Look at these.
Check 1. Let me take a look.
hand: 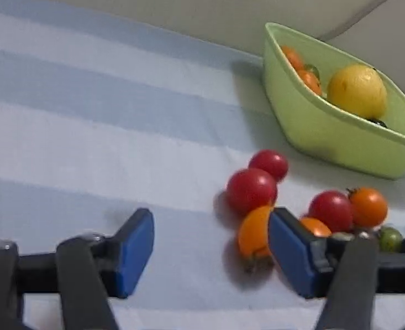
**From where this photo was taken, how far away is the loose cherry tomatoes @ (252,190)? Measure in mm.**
243 mm.

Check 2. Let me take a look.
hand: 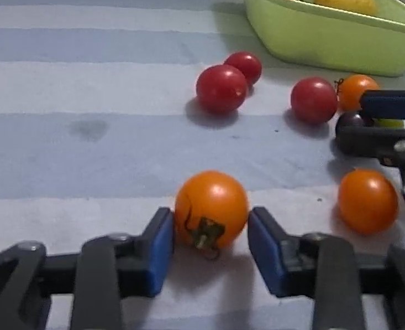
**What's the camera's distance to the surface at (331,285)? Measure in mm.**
82 mm.

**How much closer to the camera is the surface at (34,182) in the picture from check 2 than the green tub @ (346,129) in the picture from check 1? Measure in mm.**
125 mm.

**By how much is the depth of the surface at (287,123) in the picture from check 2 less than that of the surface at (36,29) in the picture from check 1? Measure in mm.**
56 mm.

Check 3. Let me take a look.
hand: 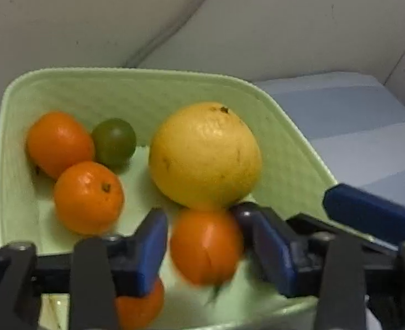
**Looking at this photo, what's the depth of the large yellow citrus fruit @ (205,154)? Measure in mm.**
224 mm.

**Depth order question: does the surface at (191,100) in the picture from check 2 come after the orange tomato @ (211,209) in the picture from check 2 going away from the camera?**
Yes.

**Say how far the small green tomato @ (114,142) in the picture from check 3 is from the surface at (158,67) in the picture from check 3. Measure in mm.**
109 mm.

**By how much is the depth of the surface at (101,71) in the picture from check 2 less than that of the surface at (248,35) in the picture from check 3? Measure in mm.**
90 mm.

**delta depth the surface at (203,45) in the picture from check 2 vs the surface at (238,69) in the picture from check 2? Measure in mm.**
60 mm.

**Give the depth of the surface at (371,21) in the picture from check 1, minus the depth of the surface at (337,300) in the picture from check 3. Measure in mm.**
419 mm.

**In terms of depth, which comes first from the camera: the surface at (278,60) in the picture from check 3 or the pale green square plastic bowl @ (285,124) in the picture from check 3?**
The pale green square plastic bowl @ (285,124) in the picture from check 3.

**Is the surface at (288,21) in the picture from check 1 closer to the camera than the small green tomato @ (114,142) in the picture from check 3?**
No.

